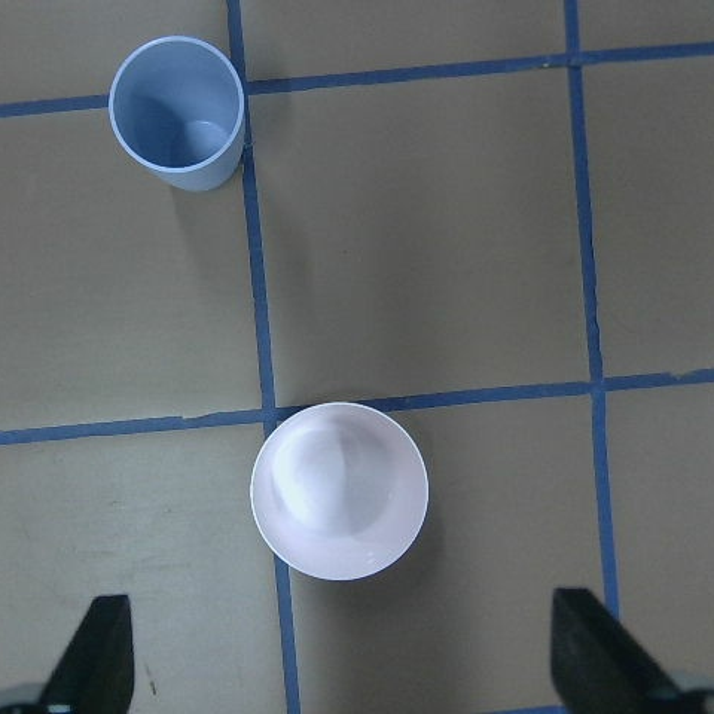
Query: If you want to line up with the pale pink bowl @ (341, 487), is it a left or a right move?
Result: Right, I think.
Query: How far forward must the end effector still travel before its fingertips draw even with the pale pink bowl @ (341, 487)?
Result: 33.7 cm along the approach axis.
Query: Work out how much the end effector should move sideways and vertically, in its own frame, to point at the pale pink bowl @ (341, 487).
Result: You'd move 2.7 cm right and 7.4 cm down.
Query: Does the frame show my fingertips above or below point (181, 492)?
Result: In the frame, the fingertips are below point (181, 492).
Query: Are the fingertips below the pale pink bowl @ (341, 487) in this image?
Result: Yes.
